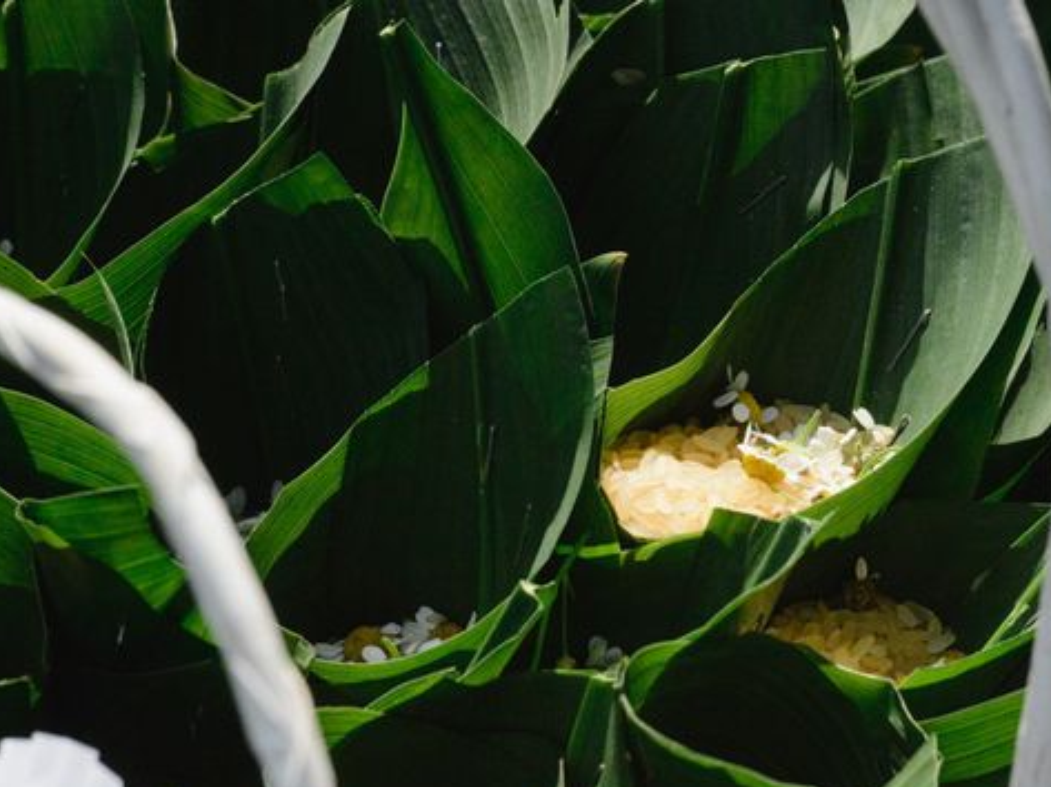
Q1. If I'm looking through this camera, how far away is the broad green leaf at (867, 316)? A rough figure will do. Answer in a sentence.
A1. It's 0.77 m away.

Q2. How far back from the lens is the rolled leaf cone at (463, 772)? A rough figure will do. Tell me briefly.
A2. About 0.69 m from the camera.

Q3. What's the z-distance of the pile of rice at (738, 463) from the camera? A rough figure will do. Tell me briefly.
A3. 0.75 m, roughly.

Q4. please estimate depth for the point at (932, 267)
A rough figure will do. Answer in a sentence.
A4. I'd estimate 0.77 m.

